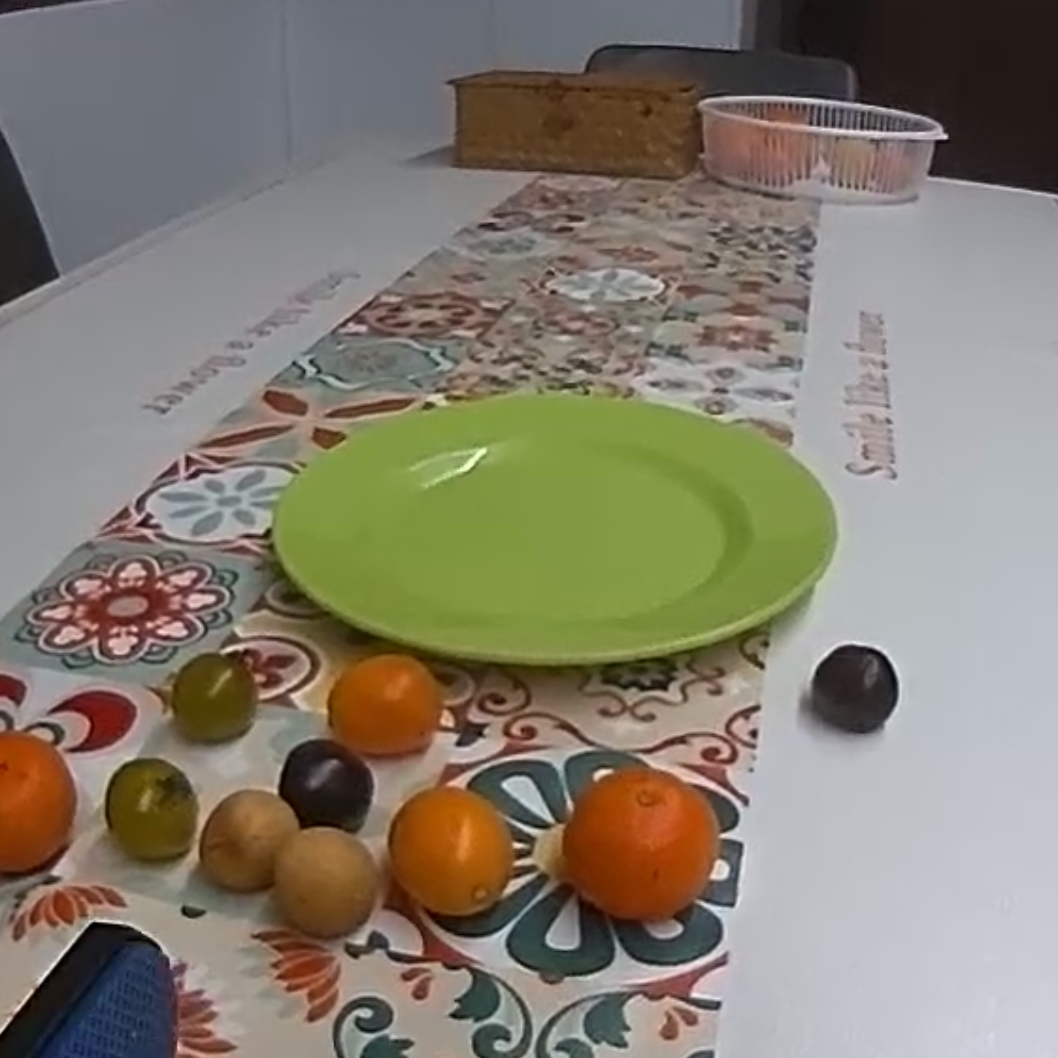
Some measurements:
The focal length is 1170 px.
Question: Suppose the fingers open to 2 cm. Is the big orange at pixel 644,840 narrow enough to slip between them? Reply YES or NO.
Answer: NO.

Question: Moving the green plate at pixel 519,525 horizontally to reach the white basket at pixel 759,142: right or left?
Answer: Right.

Question: The green plate at pixel 519,525 doesn't move, so does the big orange at pixel 644,840 have to travel farther from the camera or closer to the camera to get to it?
Answer: Farther.

Question: With the green plate at pixel 519,525 as the fixed target, is the white basket at pixel 759,142 moved down or up in the image?
Answer: Down.

